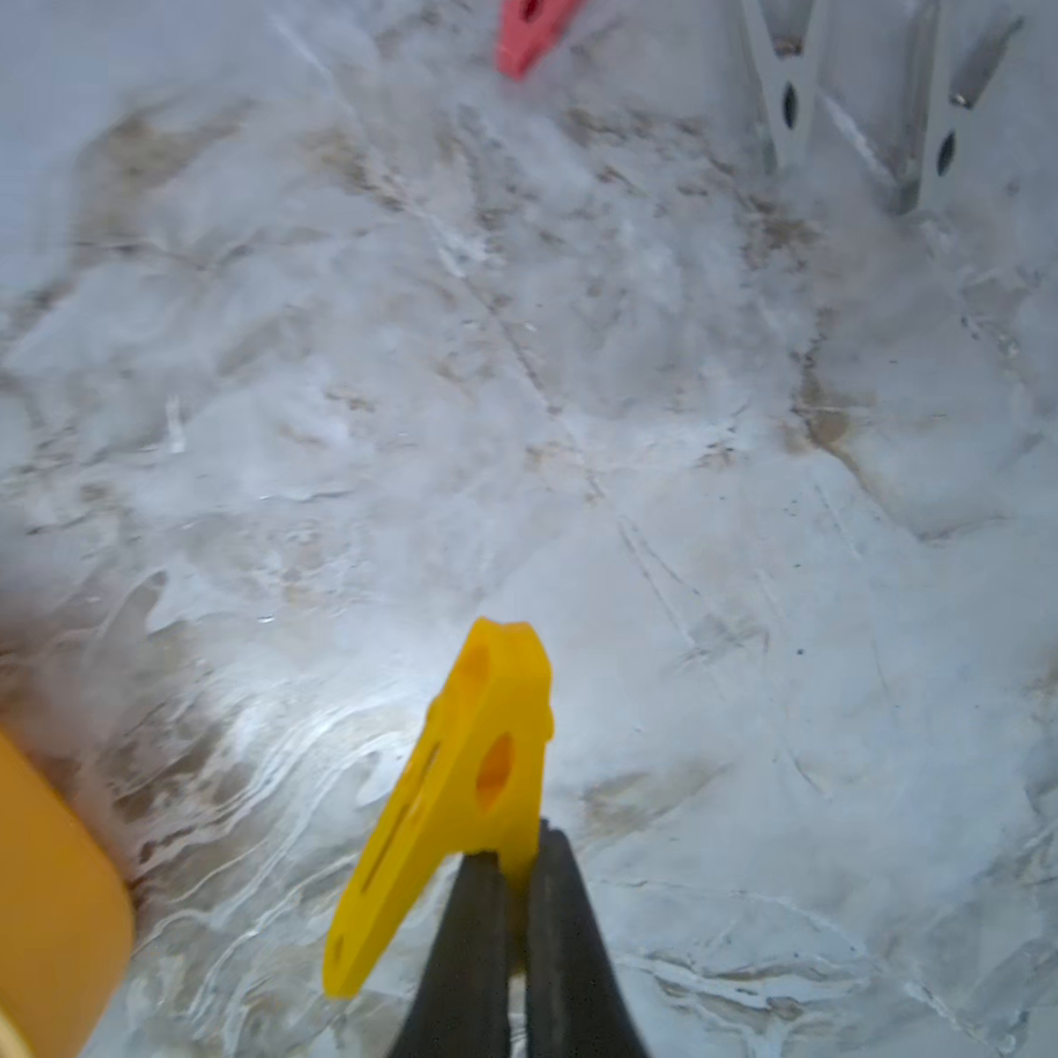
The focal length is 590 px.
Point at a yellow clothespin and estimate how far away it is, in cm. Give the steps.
Location: (464, 806)
Opposite edges: (392, 793), (534, 858)
Size in pixels = √((534 − 392)² + (858 − 793)²) = 156 px
Actual size ≈ 2.2 cm
Depth = focal length × actual size ÷ size in pixels = 590 × 2.2 ÷ 156 = 8.3 cm
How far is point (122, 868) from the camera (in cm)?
22.1
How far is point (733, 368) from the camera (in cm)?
19.5
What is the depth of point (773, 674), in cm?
21.4
